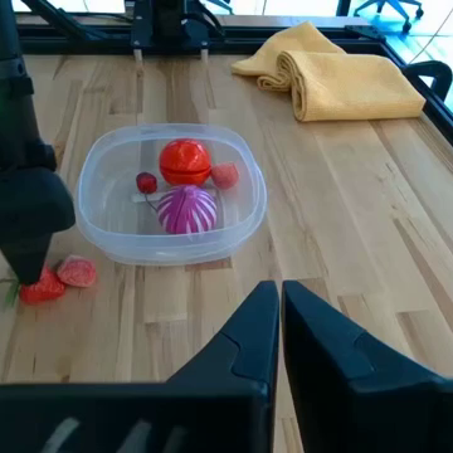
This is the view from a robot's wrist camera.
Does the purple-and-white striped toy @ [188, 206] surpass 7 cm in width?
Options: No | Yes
No
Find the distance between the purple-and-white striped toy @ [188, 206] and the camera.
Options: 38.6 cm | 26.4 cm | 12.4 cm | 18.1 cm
38.6 cm
